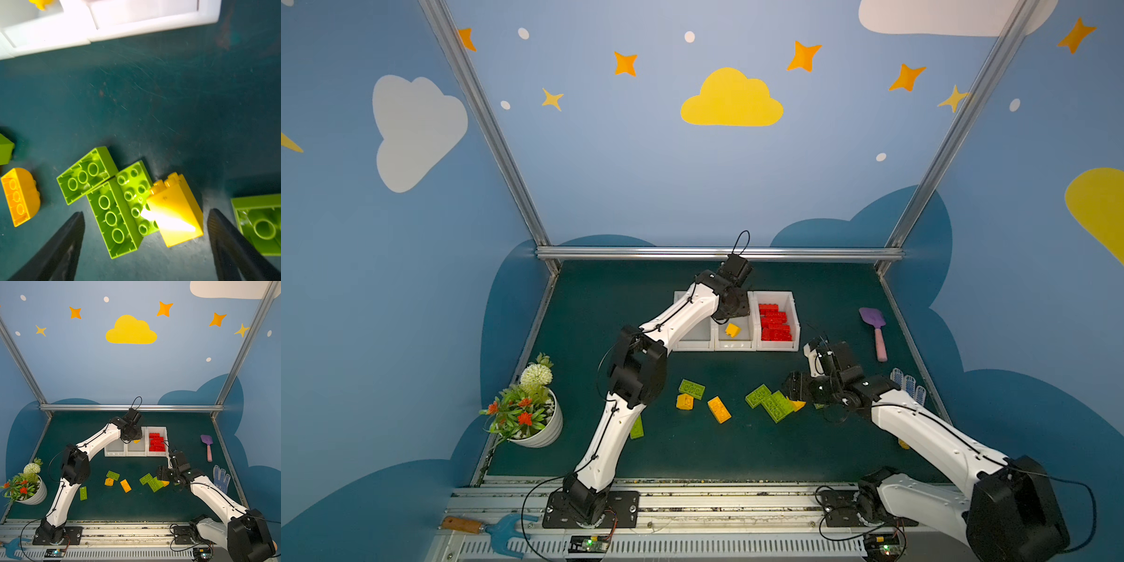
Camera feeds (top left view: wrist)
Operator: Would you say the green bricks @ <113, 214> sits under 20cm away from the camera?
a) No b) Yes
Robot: b
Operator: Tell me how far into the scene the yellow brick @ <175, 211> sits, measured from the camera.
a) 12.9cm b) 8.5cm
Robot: a
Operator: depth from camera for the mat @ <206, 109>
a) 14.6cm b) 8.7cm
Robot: a
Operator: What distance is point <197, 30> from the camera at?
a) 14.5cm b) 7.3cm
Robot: a
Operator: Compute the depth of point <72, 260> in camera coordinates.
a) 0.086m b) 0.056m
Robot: a
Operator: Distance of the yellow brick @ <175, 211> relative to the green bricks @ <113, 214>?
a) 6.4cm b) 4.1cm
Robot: a
